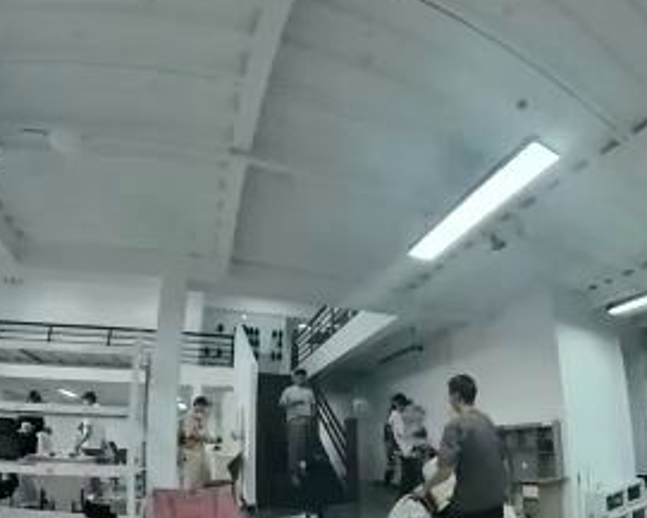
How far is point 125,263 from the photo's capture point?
3.200m

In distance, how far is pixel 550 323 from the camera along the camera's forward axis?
135.98 inches

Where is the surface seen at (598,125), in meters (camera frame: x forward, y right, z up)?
(1.796, 1.525, 0.889)

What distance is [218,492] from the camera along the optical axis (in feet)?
8.148

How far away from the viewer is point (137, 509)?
7.720 ft

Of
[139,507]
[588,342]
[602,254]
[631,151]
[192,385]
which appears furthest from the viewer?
[192,385]

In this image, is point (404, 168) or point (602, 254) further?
point (602, 254)

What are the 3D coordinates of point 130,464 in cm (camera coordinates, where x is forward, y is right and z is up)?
(203.9, -133.2, -124.2)

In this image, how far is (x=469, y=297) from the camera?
160.67 inches

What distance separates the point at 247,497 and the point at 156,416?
2.460 meters

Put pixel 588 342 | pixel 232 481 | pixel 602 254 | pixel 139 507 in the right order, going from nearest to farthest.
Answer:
1. pixel 139 507
2. pixel 602 254
3. pixel 588 342
4. pixel 232 481

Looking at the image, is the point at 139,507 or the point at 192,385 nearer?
the point at 139,507

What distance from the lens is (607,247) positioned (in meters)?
2.835

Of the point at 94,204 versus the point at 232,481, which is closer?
the point at 94,204

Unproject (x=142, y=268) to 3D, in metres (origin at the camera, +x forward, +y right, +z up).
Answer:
(3.222, -1.612, -0.027)

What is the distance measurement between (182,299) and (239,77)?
200.6cm

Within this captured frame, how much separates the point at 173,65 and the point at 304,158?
0.908 metres

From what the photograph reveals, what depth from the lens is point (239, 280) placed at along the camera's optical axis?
3.491m

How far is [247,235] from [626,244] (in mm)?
3432

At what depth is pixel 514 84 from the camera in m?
1.714

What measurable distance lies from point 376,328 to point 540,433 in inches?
93.29

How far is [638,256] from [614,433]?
2.141 metres

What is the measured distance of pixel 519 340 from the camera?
3.737 m
